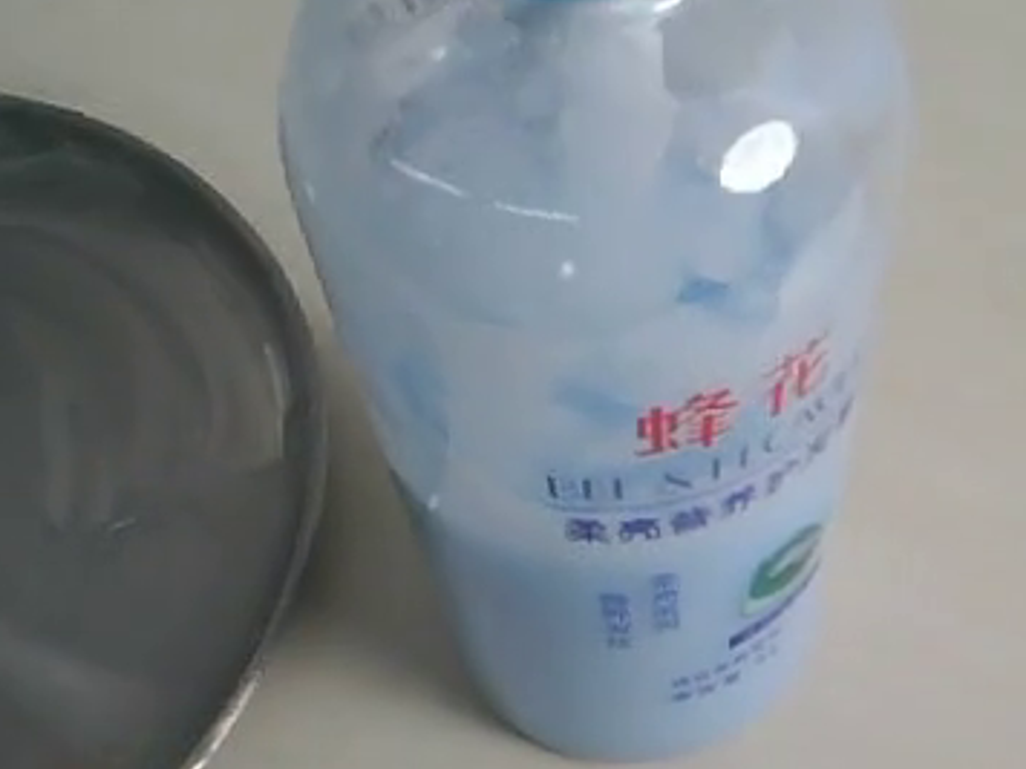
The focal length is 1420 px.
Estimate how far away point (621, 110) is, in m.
0.17
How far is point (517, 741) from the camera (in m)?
0.33
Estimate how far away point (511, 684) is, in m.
0.30
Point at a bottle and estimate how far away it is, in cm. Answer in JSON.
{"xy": [598, 84], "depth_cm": 17.3}
